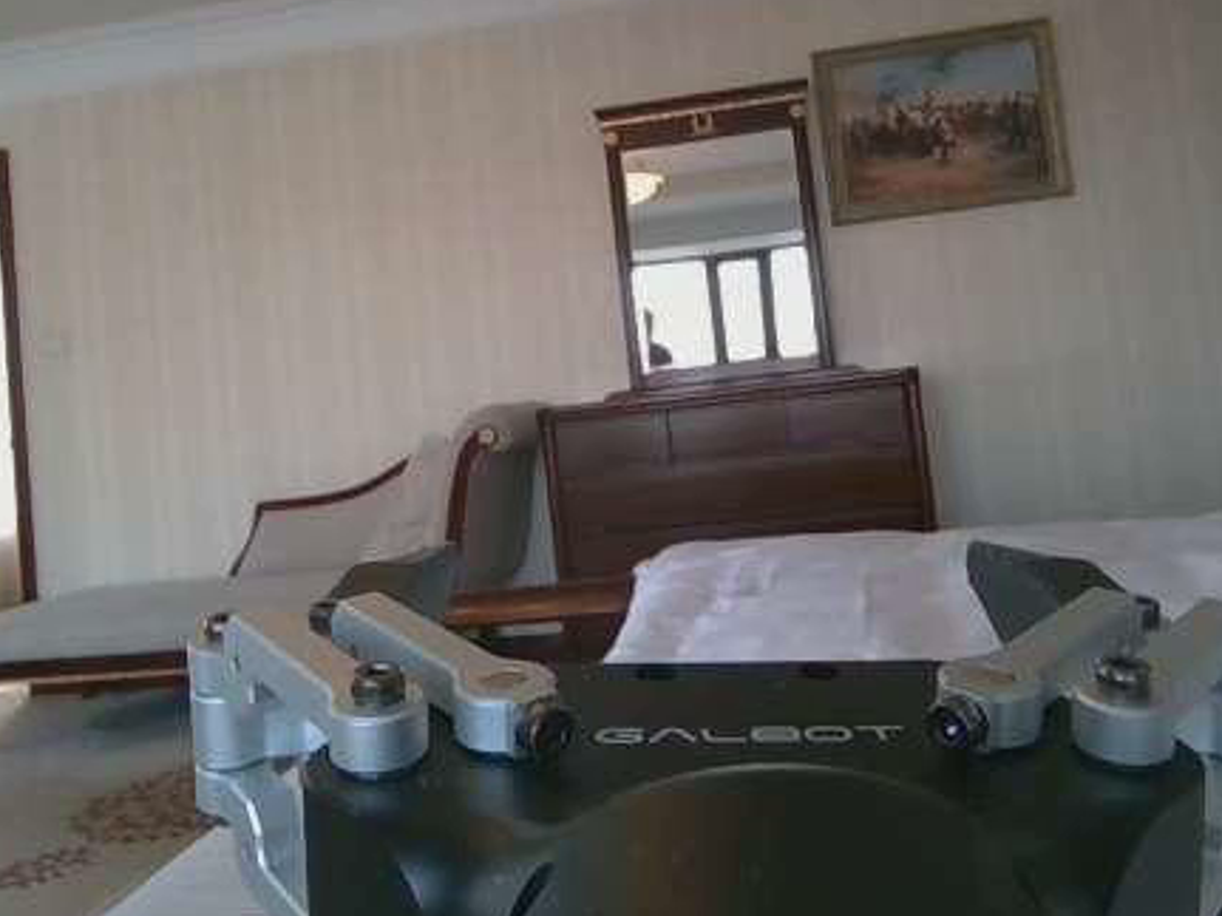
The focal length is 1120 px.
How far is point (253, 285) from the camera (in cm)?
401.9
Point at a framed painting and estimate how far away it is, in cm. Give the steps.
Position in the image: (937, 123)
Edges: (824, 138), (1060, 106)
Size in the image = sqrt((1060 - 824)^2 + (138 - 106)^2) = 238 px
Physical size: about 77.5 cm
Depth = focal length * physical size / size in the image = 1120 * 77.5 / 238 = 364.7 cm
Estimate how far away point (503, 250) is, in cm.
390.3
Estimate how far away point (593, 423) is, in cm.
335.5
